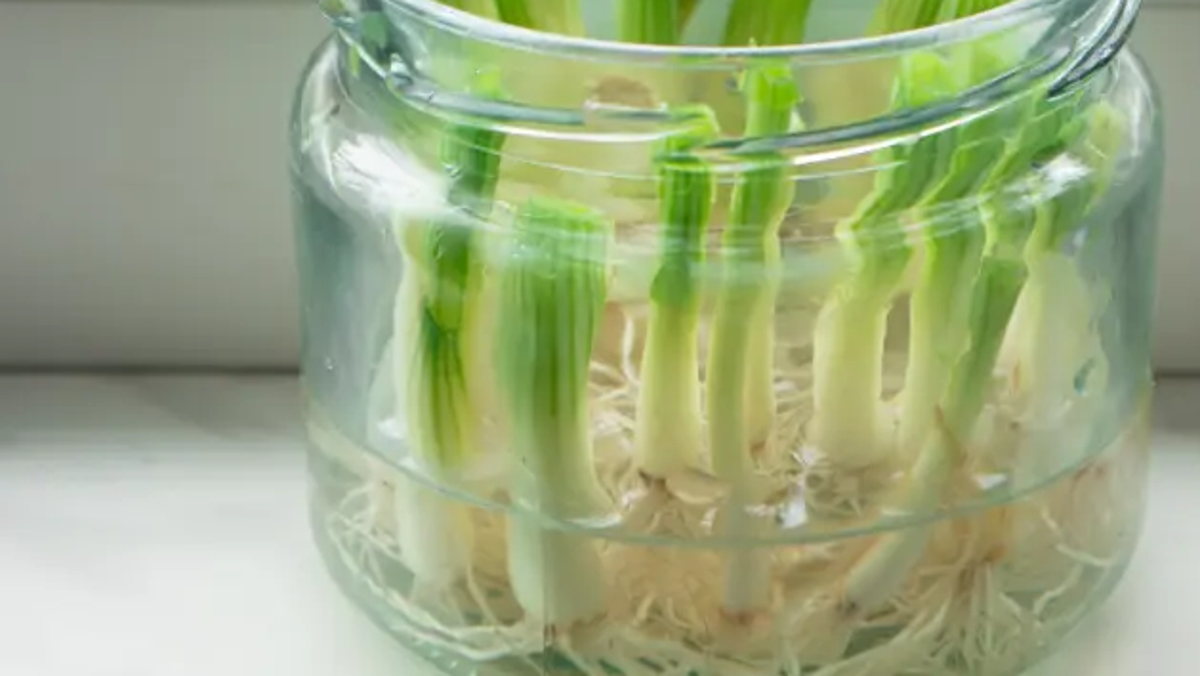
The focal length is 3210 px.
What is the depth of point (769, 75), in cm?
36.0
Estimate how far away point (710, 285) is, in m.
0.372
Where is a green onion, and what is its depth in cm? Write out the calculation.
Pixel: (750, 325)
Opposite edges: (731, 612), (765, 69)
Apparent size = sqrt((765 - 731)^2 + (612 - 69)^2) = 544 px
Actual size: about 6.3 cm
Distance = focal length * actual size / apparent size = 3210 * 6.3 / 544 = 37.2 cm
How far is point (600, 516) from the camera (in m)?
0.382
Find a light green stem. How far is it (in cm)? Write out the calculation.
Pixel: (554, 407)
Opposite edges: (554, 201), (554, 625)
Apparent size = 625 - 201 = 424 px
Actual size: about 4.9 cm
Distance = focal length * actual size / apparent size = 3210 * 4.9 / 424 = 37.1 cm
